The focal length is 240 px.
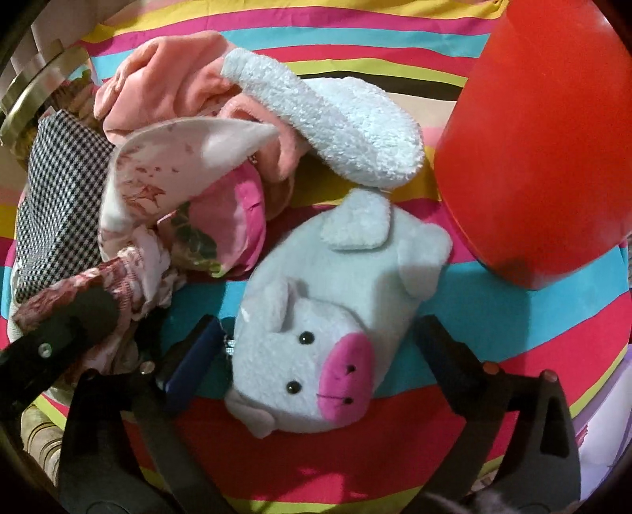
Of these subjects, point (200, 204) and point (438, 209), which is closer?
point (200, 204)

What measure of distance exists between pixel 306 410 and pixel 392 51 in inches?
14.54

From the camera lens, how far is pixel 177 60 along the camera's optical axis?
70 millimetres

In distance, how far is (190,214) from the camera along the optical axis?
102mm

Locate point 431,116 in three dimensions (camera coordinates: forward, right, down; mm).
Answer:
(171, 97, -113)

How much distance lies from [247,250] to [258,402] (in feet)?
0.222

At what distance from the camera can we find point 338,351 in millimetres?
84

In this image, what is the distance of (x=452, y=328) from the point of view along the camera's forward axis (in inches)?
4.20

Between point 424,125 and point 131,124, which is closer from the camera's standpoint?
point 131,124

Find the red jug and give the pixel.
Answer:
(533, 138)

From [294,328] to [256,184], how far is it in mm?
65

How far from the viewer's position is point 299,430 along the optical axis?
80mm

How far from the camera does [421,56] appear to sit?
0.229 metres

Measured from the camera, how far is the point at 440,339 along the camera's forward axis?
0.083 meters

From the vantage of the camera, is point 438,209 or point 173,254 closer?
point 173,254

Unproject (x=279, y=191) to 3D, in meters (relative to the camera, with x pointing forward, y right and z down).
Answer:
(0.120, -0.020, -0.028)

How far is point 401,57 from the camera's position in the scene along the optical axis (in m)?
0.227

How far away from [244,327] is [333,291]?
4.0 centimetres
